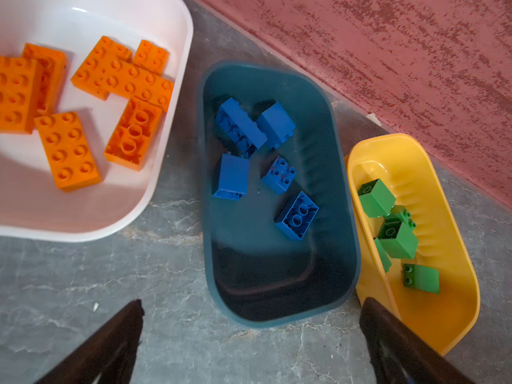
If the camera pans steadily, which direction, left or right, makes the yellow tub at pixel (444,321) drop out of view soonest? left
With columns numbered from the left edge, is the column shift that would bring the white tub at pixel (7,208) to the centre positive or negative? positive
